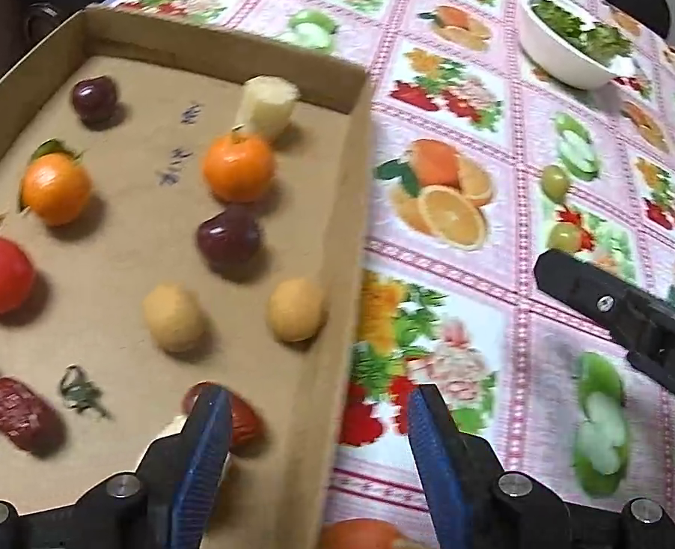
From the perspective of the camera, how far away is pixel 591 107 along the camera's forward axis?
0.402m

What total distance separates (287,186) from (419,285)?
0.088m

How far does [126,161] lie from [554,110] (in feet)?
1.183

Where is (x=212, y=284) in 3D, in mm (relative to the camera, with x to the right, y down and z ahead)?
(-56, 4, 200)

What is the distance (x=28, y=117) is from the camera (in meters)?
0.220

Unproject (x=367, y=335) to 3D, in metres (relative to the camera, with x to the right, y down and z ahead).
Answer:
(0.014, 0.028, 0.216)

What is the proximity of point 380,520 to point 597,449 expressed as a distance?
0.131 metres

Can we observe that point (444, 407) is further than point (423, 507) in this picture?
No

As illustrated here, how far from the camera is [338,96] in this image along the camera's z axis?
0.285 metres

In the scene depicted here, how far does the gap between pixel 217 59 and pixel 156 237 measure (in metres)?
0.139

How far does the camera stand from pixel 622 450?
0.698 ft

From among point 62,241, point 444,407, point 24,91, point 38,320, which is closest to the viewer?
point 444,407

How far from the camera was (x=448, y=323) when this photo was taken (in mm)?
230

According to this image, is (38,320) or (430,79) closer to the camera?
(38,320)

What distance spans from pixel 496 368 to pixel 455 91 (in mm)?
232

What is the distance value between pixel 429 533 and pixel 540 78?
0.416 metres

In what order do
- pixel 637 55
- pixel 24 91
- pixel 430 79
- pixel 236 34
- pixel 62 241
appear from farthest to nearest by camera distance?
pixel 637 55, pixel 430 79, pixel 236 34, pixel 24 91, pixel 62 241

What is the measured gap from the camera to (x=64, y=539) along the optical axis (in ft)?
0.208

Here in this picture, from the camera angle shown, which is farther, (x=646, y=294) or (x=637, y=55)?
(x=637, y=55)

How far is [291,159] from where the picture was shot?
0.841ft

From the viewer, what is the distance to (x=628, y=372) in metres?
0.244

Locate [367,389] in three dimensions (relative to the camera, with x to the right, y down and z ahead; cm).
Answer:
(1.3, 5.1, 20.1)

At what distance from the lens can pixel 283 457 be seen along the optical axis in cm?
16.9
